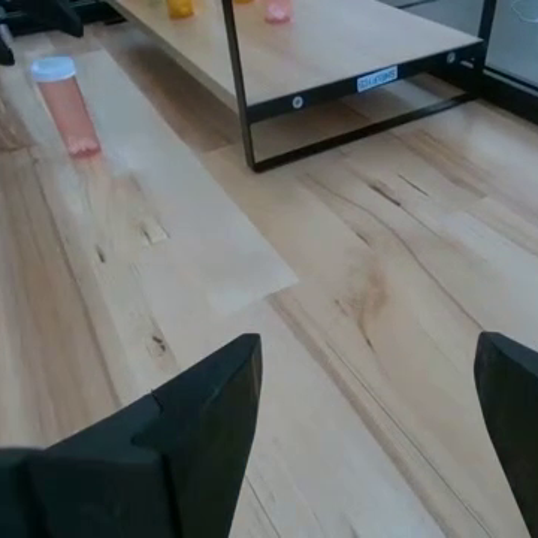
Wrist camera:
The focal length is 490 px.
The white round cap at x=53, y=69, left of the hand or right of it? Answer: Left
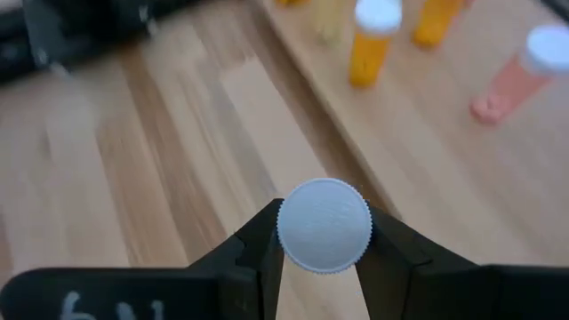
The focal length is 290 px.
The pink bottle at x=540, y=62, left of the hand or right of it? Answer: Right
